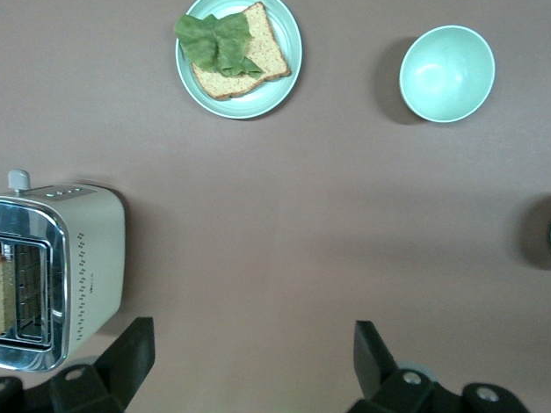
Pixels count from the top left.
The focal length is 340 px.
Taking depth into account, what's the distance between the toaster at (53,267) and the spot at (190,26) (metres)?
0.398 metres
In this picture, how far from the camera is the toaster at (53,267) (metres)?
0.454 metres
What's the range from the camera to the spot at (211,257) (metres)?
0.622 metres
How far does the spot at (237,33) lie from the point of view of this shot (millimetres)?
520 millimetres
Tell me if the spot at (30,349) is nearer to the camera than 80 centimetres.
yes
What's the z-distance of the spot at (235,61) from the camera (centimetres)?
52.4 centimetres
